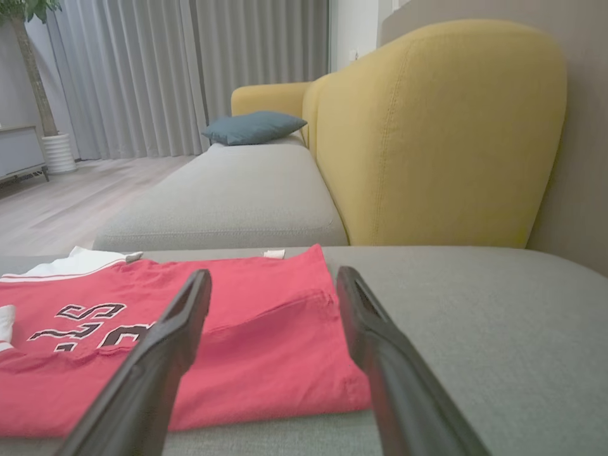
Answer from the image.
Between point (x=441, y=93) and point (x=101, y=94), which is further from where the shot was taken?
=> Point (x=101, y=94).
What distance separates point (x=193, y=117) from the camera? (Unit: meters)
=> 3.549 metres.
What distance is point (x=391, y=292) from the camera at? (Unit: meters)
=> 0.338 metres.
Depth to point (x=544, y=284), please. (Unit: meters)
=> 0.373 metres.
